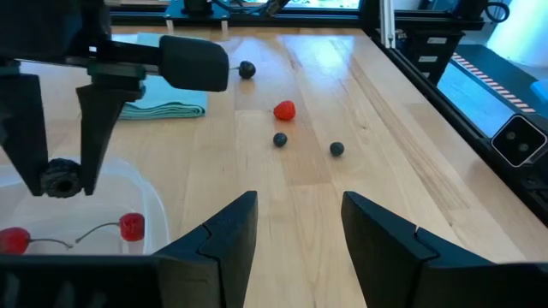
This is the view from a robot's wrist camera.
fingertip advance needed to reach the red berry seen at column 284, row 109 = 23.8 centimeters
